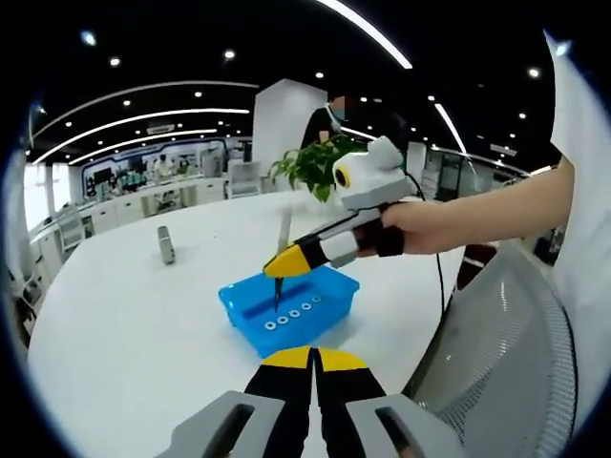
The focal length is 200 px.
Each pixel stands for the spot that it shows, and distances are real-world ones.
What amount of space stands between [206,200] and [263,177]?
94.2cm

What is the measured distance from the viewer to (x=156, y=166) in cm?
324.8

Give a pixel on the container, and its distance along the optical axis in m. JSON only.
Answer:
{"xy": [326, 282], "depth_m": 0.322}

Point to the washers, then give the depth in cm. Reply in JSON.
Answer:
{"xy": [294, 313], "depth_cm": 28.7}

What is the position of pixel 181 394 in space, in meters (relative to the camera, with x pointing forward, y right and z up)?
(0.140, -0.149, -0.162)

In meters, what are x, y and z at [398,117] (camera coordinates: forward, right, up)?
(1.598, 0.822, 1.315)

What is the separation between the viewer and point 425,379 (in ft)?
0.599

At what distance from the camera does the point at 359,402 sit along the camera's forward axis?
5.2 centimetres

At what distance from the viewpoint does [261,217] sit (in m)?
0.743

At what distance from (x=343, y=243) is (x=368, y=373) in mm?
125

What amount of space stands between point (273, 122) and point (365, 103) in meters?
2.079

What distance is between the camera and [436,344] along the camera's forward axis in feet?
0.766

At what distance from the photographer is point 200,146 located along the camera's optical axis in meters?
4.023

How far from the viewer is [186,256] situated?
430 millimetres

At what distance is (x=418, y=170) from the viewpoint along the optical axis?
15.217 ft

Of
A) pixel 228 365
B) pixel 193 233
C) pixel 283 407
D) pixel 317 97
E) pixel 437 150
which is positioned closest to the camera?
pixel 283 407

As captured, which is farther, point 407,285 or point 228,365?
point 407,285

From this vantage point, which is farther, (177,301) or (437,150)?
(437,150)

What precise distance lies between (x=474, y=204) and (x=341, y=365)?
0.209 m
